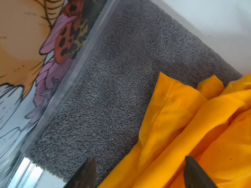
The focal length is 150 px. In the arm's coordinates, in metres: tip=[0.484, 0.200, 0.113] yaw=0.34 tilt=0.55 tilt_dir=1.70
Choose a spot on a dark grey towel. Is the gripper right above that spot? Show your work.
Dark grey towel: at (118, 81)
Going straight down, the gripper lands at: (131, 136)
Offset right in the picture ≈ -0.015 m
Offset up in the picture ≈ 0.058 m
Picture right, in the arm's axes = (cos(yaw), sin(yaw)) = (cos(0.34), sin(0.34)) = (0.943, 0.333)
Picture up, in the arm's axes = (-sin(yaw), cos(yaw)) = (-0.333, 0.943)
Move = offset right · picture right + offset up · picture up = -0.015 · (0.943, 0.333) + 0.058 · (-0.333, 0.943) = (-0.033, 0.050) m
New position = tip + move = (0.484, 0.200) + (-0.033, 0.050) = (0.451, 0.250) m
Distance to move = √((-0.033)² + 0.050²) = 0.060 m
Lined up (within 0.02 m)? 0.060 ≥ 0.02, so no
